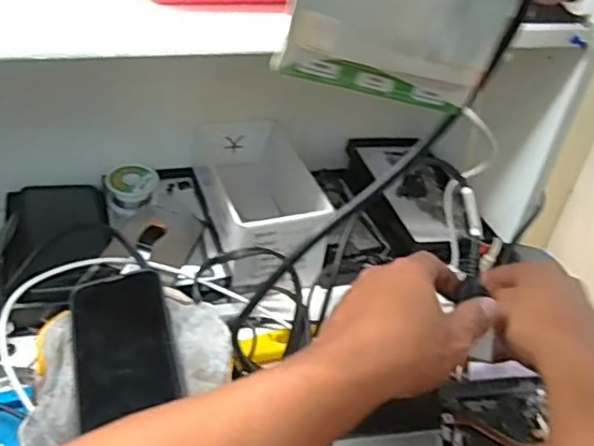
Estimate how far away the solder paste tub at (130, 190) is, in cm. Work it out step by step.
Endpoints: (102, 181), (159, 181)
Physical size ≈ 6.1 cm
Size in the image = 159 − 102 = 57 px
Focal length ≈ 600 px
Depth = focal length × physical size / size in the image = 600 × 6.1 / 57 = 64.2 cm
